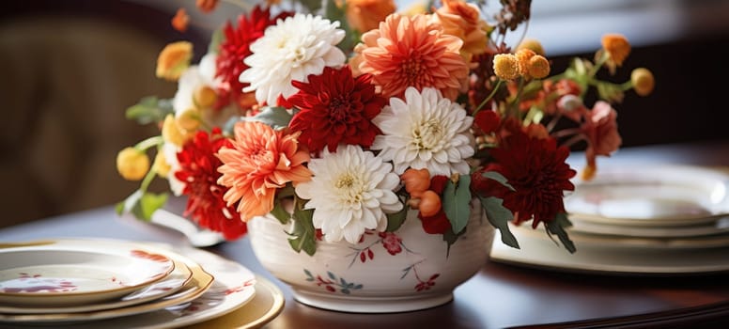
Question: Find the depth of the white chrysanthemum located at (349, 193). Give it in centimetres. Roughly is fine. Write numbers in words.
Answer: one hundred thirty-two centimetres

Question: the orange chrysanthemum located at (412, 56), width
Give it in centimetres. Roughly is fine. Write numbers in words.
Answer: ten centimetres

Question: What's the z-distance of the green leaf located at (457, 202) from the camera? Give it in centimetres. Roughly is fine. Write numbers in words.
Answer: one hundred thirty-two centimetres

Question: Let me know whether the white chrysanthemum located at (349, 193) exceeds 5 centimetres in width.
Answer: yes

